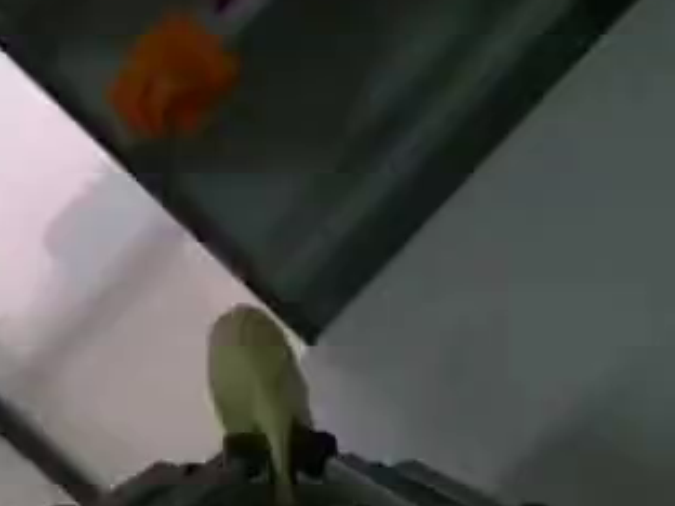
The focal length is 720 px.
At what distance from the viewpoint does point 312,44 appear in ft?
4.953

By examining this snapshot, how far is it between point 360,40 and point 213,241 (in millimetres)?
525

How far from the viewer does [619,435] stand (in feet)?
0.982

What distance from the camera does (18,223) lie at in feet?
5.307

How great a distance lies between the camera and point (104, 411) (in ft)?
5.673

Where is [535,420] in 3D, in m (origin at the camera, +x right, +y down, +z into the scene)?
(0.090, 0.078, 0.344)

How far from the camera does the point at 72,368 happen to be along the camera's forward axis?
1697mm

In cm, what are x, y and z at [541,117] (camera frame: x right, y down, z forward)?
(17.1, -11.5, 64.1)

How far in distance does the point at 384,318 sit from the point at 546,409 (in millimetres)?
234

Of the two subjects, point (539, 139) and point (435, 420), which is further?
point (539, 139)

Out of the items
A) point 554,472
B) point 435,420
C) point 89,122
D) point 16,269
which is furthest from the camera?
point 16,269

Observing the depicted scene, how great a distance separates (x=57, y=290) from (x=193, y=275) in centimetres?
33.5

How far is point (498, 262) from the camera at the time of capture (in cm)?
49.7

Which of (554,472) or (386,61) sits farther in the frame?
(386,61)

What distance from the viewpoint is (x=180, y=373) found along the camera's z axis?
1.751m

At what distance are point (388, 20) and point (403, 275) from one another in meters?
1.064

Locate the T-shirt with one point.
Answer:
(258, 388)

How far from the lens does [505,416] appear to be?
1.193 feet
